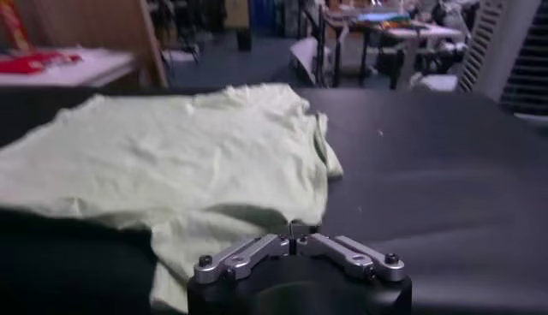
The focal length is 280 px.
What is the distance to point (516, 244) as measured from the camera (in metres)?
0.30

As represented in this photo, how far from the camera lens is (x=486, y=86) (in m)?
1.06

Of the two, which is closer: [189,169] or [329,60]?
[189,169]

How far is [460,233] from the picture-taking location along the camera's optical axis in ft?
1.03

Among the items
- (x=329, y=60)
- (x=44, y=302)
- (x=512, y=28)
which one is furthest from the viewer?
(x=329, y=60)

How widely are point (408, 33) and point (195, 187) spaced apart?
148.0cm

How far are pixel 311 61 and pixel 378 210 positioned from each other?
321.1cm

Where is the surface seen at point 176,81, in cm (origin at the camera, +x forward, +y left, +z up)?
(361.4, 127.0, 103.4)

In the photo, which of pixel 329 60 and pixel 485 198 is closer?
pixel 485 198

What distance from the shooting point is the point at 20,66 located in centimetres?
94.9

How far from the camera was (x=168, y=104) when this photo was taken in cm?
65.1

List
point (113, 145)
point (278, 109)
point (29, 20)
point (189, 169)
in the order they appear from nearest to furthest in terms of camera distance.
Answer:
point (189, 169) → point (113, 145) → point (278, 109) → point (29, 20)

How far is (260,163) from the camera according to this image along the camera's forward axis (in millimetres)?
420

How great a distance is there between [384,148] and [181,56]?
487.2cm

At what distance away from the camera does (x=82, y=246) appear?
12.41 inches

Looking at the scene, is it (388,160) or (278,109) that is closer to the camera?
(388,160)

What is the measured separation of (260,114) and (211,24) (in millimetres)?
6876

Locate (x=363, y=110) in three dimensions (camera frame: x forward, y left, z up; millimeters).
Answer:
(603, -188, 110)

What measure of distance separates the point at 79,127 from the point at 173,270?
44.4 cm

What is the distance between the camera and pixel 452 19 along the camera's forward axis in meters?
2.22

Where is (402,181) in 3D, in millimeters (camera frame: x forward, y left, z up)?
(399, -181, -27)

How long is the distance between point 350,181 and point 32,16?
1802 millimetres

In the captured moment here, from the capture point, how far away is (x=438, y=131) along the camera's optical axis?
51.8 cm
